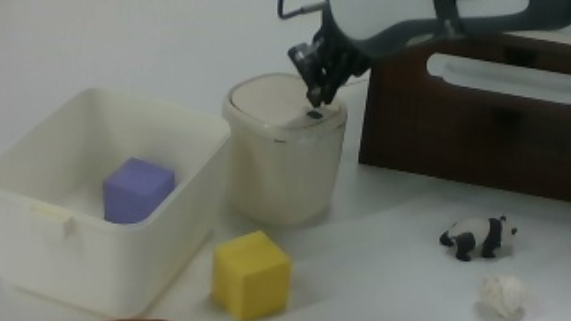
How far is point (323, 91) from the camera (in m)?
1.213
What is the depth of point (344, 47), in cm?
115.2
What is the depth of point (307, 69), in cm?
115.3
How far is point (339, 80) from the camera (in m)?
1.220
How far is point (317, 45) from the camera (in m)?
1.144
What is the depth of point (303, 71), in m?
1.153
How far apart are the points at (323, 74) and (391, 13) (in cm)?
29.6
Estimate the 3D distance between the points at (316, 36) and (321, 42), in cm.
0.8
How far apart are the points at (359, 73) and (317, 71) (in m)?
0.050
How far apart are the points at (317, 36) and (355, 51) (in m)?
0.051
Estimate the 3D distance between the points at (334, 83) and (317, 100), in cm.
2.6
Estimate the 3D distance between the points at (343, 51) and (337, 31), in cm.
3.8
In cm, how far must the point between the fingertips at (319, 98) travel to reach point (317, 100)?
2.1
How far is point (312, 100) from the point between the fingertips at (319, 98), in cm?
2.2
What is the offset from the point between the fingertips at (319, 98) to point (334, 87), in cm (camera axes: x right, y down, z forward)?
1.6, -1.0, -1.9
